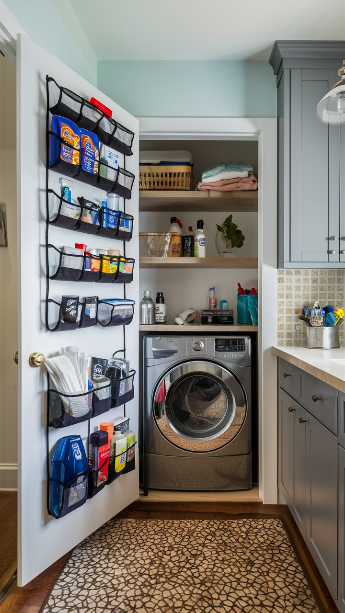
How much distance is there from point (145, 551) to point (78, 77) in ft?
7.24

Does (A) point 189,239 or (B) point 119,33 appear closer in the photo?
(B) point 119,33

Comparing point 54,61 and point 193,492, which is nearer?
point 54,61

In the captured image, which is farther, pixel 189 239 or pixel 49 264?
pixel 189 239

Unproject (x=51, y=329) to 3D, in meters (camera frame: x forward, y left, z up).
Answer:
(1.40, 0.49, -0.09)

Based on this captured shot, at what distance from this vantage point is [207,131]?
6.79 ft

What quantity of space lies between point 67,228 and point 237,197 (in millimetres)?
1135

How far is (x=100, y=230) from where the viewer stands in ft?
5.33

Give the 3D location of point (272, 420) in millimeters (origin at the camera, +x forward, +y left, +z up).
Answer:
(2064, -592, -672)

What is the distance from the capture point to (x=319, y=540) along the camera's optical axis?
136cm

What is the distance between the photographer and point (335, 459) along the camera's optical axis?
1.21 m

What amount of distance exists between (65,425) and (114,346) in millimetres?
539

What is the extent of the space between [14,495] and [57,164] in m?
1.86

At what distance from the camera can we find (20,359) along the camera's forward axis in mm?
1305

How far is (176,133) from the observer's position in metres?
2.09

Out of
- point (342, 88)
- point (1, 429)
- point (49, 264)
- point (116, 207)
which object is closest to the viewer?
point (342, 88)

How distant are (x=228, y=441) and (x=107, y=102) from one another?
6.58 feet

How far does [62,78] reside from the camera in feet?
4.80

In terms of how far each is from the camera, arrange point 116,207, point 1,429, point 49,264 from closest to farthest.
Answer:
1. point 49,264
2. point 116,207
3. point 1,429

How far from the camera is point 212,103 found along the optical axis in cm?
207

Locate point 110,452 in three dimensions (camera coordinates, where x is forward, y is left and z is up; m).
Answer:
(1.71, 0.30, -0.71)

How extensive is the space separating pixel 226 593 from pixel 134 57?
2.74 metres

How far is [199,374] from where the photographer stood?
2143 millimetres
